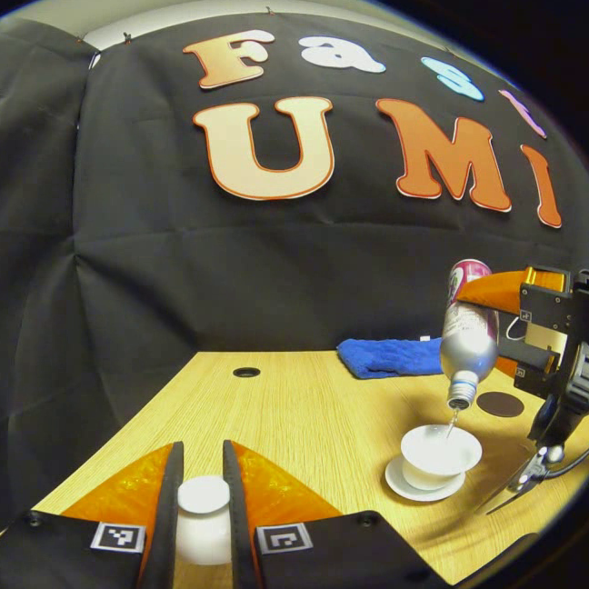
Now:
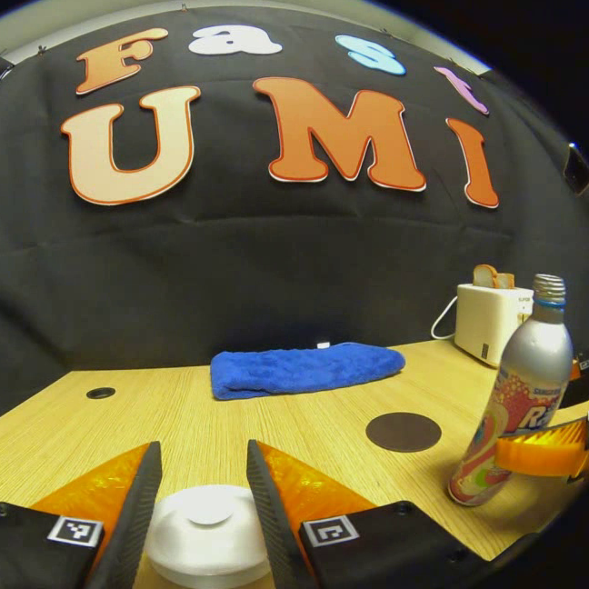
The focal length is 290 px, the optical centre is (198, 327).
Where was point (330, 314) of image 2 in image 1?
[436, 312]
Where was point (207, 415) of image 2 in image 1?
[357, 392]
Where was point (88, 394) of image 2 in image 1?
[235, 373]
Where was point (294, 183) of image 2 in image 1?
[415, 198]
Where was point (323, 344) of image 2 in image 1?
[424, 337]
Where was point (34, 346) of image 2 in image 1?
[165, 327]
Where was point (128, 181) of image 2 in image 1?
[273, 179]
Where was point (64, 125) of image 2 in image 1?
[197, 118]
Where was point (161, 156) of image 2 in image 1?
[304, 161]
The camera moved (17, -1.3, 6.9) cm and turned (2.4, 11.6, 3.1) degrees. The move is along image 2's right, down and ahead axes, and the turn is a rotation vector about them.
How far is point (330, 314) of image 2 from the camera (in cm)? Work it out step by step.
In image 1: (436, 312)
Lens distortion: too large to triangulate
Estimated depth ≈ 55.4 cm
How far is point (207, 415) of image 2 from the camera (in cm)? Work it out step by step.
In image 1: (357, 392)
Lens distortion: too large to triangulate
Estimated depth ≈ 39.0 cm
